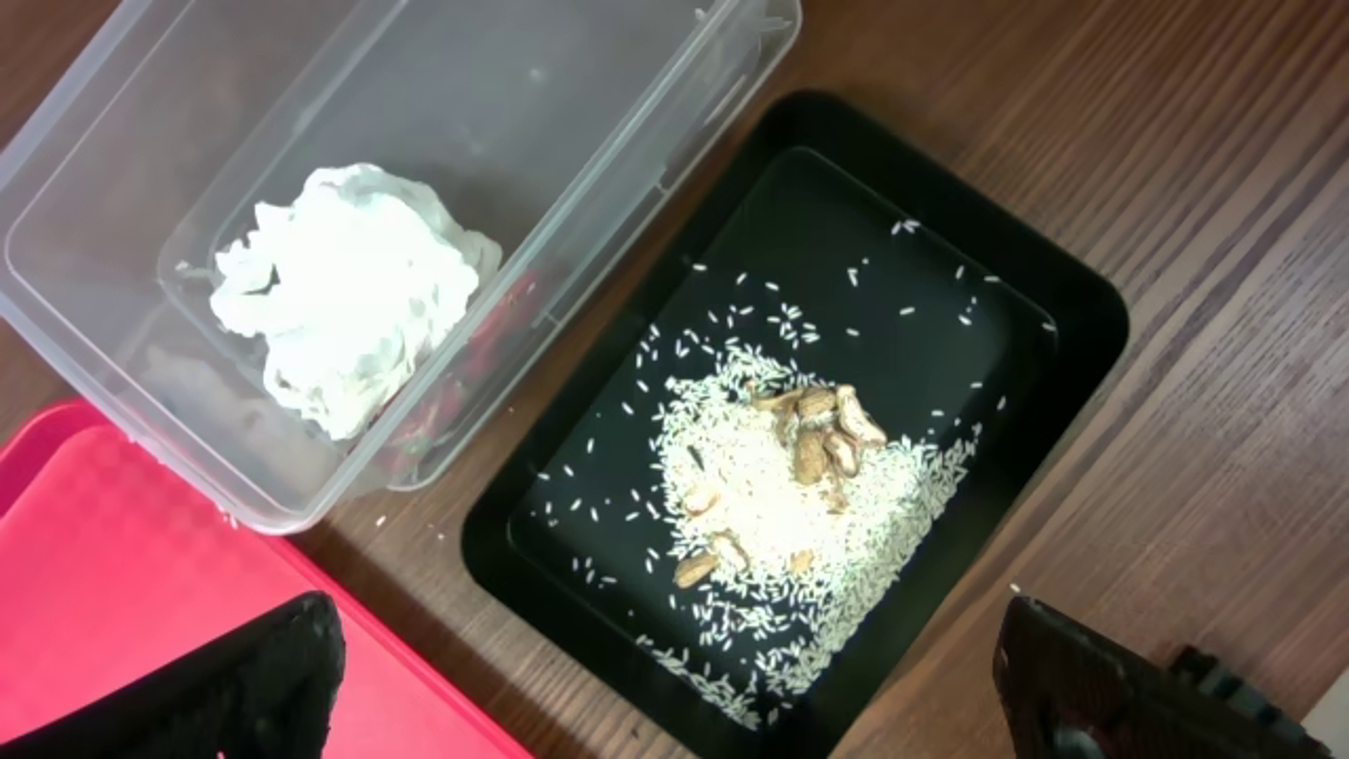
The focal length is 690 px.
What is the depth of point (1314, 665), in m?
0.314
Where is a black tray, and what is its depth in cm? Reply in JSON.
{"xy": [827, 180], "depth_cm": 33.7}
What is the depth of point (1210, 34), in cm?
33.3
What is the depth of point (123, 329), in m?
0.293
